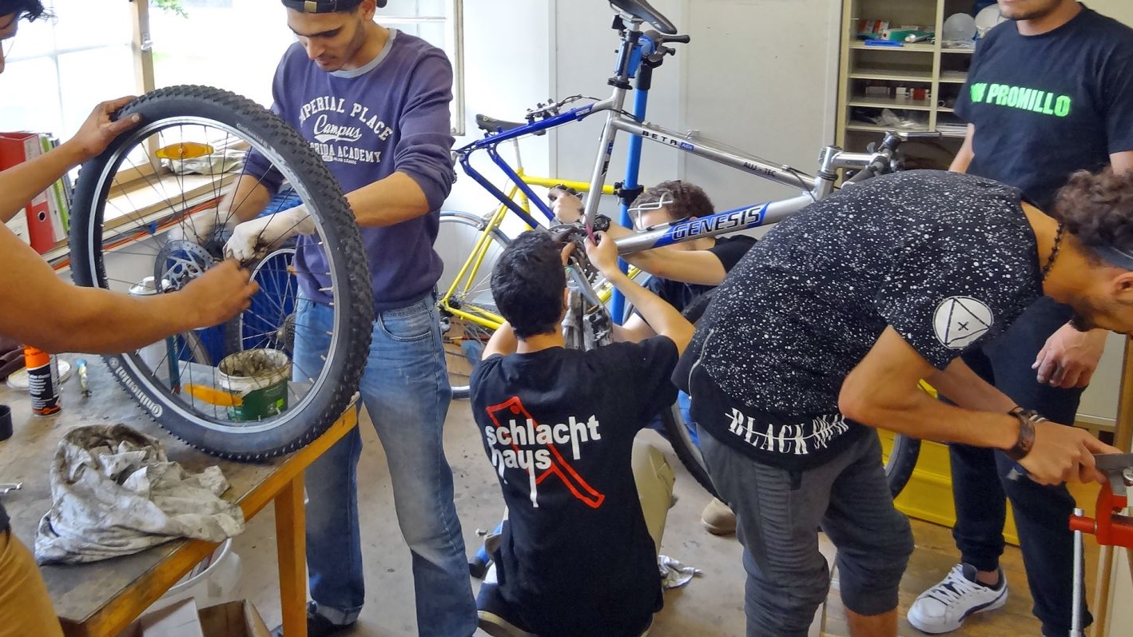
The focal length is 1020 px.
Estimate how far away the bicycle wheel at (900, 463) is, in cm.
254.5
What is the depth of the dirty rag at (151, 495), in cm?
136.1
